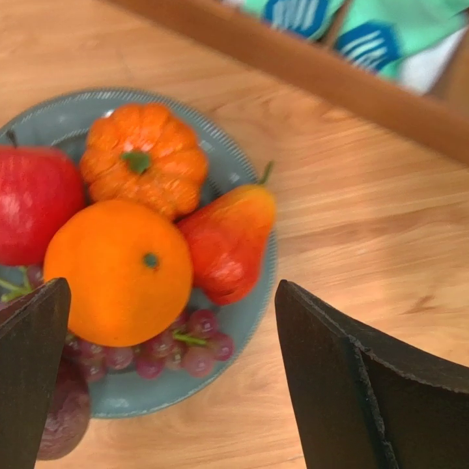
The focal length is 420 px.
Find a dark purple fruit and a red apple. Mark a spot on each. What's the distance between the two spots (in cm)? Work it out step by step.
Dark purple fruit: at (70, 415), depth ≈ 22.4 cm
Red apple: at (12, 200), depth ≈ 22.3 cm
Difference in the image plane ≈ 11.8 cm
Depth difference = 22.4 − 22.3 = 0.1 cm
Total distance = √(difference in the image plane² + depth difference²) = √(11.8² + 0.1²) = 11.8 cm
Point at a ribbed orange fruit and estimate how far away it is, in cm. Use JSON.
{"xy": [144, 156], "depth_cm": 24.5}
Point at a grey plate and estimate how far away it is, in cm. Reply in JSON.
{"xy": [46, 122], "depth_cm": 29.0}
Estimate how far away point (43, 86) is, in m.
0.31
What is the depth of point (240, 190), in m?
0.27
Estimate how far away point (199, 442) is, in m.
0.29
